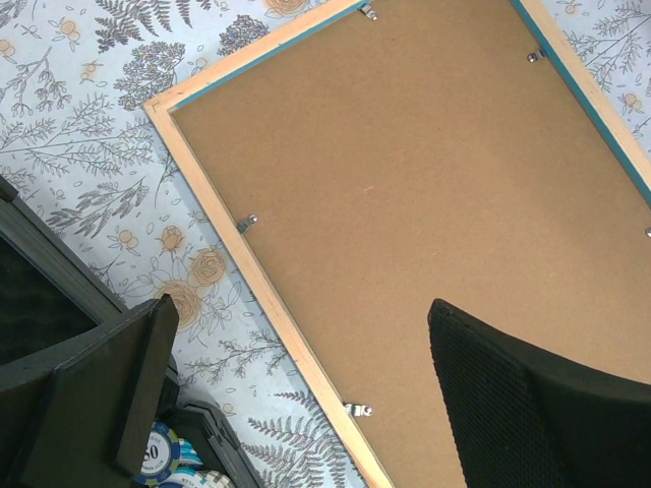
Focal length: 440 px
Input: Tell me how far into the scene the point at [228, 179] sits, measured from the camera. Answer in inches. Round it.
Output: 14 in
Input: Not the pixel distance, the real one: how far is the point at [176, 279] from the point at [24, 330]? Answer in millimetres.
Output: 124 mm
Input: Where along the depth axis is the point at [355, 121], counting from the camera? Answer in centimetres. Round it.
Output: 37 cm
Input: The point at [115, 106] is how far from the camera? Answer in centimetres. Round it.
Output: 37 cm
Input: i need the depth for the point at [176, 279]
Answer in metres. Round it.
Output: 0.35 m
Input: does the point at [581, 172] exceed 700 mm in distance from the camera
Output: no
